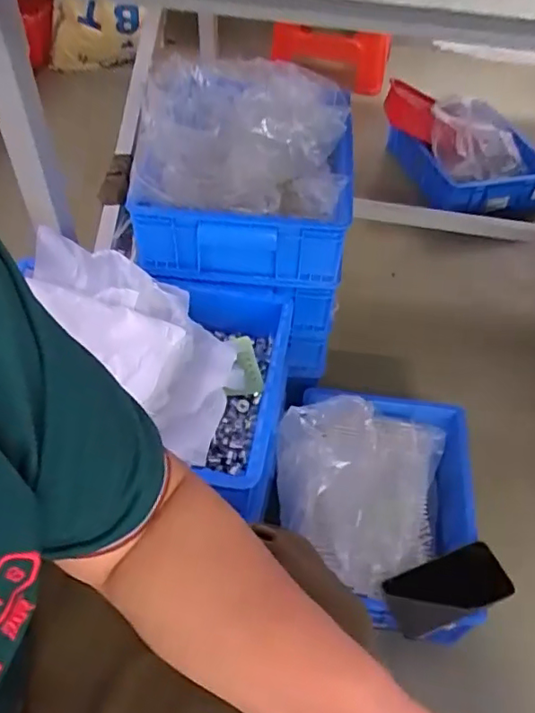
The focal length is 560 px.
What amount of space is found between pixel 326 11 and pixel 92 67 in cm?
137.9

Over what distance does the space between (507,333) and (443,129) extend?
0.561 m

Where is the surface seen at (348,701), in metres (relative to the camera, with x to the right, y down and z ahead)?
(0.039, 0.167, 0.272)

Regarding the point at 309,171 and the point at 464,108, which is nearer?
the point at 309,171

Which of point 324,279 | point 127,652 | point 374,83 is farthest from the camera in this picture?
point 374,83

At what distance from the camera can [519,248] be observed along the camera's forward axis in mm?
1279

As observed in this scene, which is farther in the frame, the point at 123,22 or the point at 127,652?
the point at 123,22

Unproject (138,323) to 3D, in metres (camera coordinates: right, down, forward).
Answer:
(-0.155, -0.040, 0.681)

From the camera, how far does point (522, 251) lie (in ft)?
4.221

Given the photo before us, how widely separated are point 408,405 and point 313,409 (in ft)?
0.898

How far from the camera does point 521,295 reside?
1.351m

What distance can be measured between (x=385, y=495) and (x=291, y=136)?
543mm

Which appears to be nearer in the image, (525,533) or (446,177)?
(525,533)

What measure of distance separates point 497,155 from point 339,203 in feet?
3.195

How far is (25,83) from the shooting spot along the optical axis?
595 mm

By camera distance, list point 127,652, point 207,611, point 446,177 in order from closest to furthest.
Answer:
point 207,611 < point 127,652 < point 446,177

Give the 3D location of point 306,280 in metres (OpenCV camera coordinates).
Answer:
(0.055, -0.107, 0.794)

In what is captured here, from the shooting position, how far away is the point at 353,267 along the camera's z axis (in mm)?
1481

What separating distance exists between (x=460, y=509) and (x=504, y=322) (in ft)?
2.213

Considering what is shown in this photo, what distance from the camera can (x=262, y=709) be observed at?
0.302m

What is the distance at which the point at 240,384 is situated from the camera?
0.708 metres

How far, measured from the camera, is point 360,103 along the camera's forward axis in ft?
5.454

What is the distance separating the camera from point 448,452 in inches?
34.81
